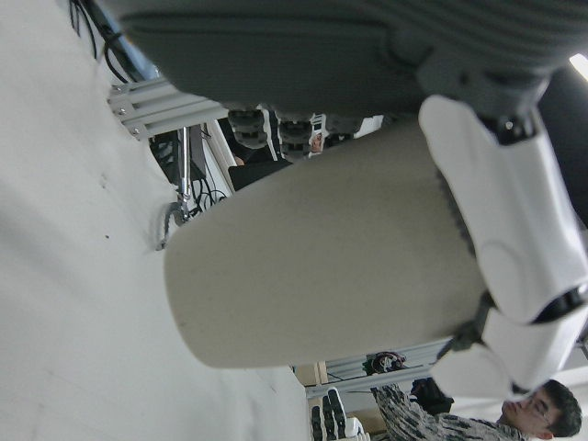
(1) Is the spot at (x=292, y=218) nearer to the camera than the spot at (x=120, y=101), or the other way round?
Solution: the spot at (x=292, y=218)
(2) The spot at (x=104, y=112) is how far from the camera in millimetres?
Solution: 489 mm
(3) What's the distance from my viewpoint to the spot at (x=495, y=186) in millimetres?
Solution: 74 mm
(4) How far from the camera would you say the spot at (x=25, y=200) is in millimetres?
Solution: 337 mm
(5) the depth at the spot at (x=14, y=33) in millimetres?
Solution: 364 mm
